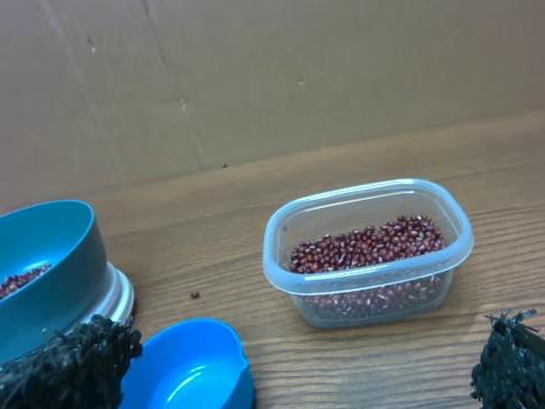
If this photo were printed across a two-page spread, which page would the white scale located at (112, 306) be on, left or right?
left

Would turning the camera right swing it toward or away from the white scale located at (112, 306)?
away from

